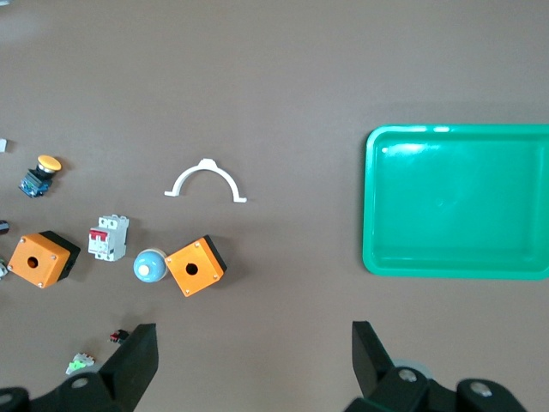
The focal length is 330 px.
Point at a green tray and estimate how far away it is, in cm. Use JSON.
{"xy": [456, 193], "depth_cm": 59.0}
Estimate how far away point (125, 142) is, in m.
0.628
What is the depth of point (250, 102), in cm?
60.1
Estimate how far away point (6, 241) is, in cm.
66.9
